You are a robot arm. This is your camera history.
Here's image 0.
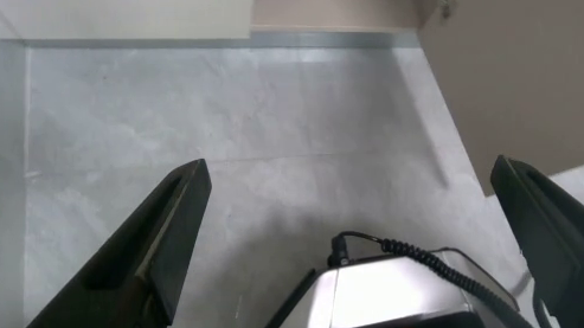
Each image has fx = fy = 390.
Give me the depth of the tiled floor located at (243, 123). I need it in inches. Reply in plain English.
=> Looks like 34.3 inches.
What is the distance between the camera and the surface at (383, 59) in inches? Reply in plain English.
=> Its depth is about 38.4 inches.
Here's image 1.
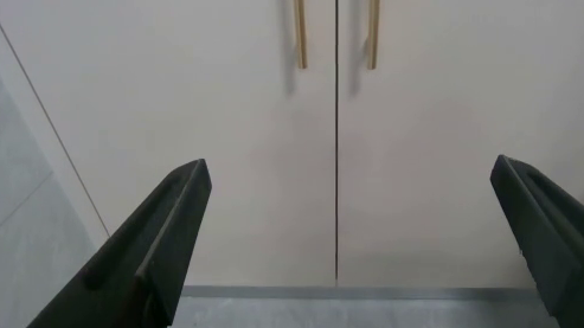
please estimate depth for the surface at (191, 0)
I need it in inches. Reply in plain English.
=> Approximately 18.0 inches.
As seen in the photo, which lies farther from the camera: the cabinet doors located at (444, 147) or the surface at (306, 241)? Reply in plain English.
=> The surface at (306, 241) lies farther out.
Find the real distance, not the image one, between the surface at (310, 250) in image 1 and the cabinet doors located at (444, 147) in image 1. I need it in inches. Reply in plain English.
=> 11.6 inches or so.
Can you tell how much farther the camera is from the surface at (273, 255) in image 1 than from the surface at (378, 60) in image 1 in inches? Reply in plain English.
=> Roughly 8.8 inches.
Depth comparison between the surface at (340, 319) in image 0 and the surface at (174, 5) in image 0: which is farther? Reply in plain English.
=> That would be the surface at (174, 5) in image 0.
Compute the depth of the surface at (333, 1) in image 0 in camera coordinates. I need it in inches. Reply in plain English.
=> Approximately 33.0 inches.
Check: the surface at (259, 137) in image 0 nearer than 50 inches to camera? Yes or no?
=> yes
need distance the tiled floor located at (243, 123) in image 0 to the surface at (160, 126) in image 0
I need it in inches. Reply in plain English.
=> Around 6.7 inches, point to point.
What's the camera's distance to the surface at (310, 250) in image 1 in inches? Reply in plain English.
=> Somewhere near 26.8 inches.
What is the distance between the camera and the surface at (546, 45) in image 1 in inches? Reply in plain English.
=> Approximately 17.3 inches.
